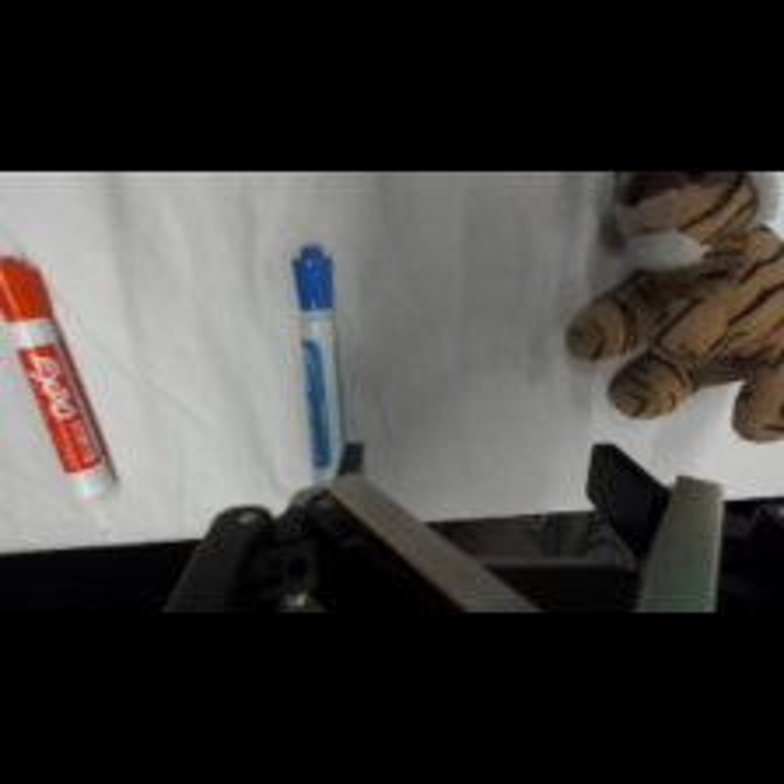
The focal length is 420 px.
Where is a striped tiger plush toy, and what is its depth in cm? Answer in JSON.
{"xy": [705, 299], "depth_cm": 17.4}
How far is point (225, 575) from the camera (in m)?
0.082
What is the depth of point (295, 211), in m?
0.205
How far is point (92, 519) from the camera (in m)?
0.244
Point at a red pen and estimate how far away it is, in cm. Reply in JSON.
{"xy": [50, 376], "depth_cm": 20.7}
